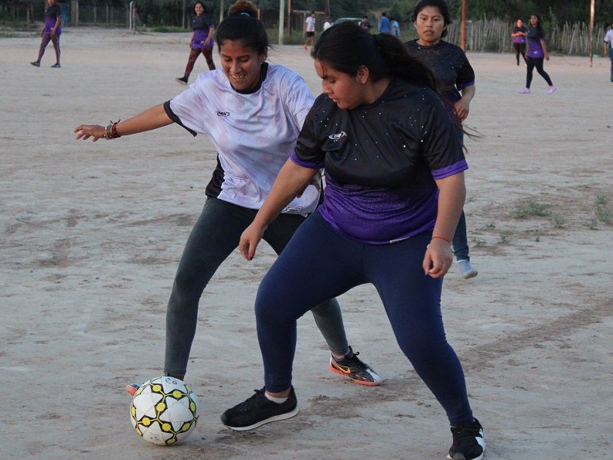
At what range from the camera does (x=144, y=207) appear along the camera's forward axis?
9197 mm

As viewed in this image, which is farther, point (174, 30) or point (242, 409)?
point (174, 30)

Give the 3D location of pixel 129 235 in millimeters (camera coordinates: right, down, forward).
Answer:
(-1392, 42, 8150)

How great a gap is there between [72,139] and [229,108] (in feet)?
29.6

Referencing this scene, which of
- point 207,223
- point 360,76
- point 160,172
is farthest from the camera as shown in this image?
point 160,172

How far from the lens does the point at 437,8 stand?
6.98 metres

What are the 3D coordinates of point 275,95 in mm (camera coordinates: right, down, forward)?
(-135, -589, 4518)

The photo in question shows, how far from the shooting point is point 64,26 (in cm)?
6933

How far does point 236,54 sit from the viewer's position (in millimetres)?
4369

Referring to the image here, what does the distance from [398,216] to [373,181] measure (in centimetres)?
16

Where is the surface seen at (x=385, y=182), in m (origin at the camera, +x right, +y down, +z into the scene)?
(0.29, -0.18, 3.82)

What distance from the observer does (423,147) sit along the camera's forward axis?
3.74 m

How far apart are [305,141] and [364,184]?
308 millimetres

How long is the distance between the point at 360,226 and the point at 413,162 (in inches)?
12.9

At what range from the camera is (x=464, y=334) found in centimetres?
575

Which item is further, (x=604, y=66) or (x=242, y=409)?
(x=604, y=66)

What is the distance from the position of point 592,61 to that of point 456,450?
40.6m

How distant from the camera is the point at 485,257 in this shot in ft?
25.3

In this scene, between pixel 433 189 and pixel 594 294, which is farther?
pixel 594 294

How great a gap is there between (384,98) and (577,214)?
19.6 ft

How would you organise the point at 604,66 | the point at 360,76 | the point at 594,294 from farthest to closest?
the point at 604,66 → the point at 594,294 → the point at 360,76

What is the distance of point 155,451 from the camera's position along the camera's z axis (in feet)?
13.5

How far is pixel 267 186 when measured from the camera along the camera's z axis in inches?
181
